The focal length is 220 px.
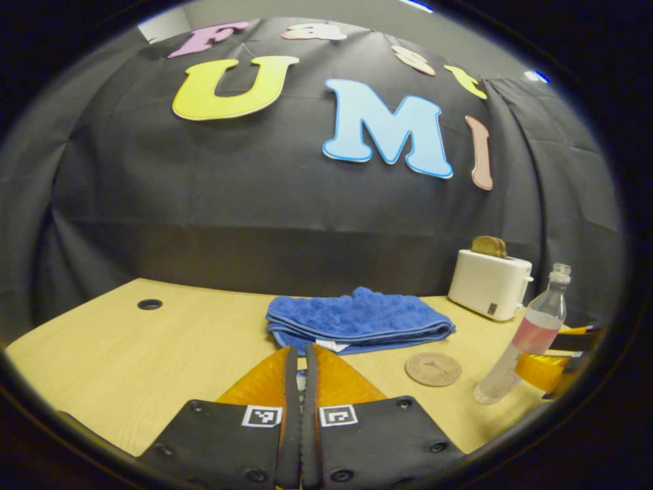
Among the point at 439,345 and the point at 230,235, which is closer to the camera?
the point at 439,345

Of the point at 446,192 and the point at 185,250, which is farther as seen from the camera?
the point at 446,192

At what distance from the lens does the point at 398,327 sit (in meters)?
0.327

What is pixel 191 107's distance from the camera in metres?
0.376

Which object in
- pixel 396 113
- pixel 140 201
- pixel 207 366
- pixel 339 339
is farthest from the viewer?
pixel 396 113

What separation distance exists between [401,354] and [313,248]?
1.056ft

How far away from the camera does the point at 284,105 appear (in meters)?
0.445

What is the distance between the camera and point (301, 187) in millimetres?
481

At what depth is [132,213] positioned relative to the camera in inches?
15.45

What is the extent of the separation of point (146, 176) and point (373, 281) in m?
0.667

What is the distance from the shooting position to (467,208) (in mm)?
538

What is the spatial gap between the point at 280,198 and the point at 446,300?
546 millimetres

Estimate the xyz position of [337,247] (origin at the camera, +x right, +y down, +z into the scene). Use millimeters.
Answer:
(25, 6, 513)

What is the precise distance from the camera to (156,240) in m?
0.429

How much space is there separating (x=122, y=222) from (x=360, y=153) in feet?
2.170

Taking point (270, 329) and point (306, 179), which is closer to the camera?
point (270, 329)

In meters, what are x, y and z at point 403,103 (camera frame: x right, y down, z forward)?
(0.239, -0.465, 0.477)

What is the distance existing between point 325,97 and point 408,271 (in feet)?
1.879

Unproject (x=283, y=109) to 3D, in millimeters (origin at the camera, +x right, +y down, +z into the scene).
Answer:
(-97, -394, 446)

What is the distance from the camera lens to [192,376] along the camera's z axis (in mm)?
188

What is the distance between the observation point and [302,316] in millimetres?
355

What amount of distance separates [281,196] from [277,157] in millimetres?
108

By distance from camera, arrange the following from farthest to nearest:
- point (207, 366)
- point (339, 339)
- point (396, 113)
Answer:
point (396, 113) → point (339, 339) → point (207, 366)
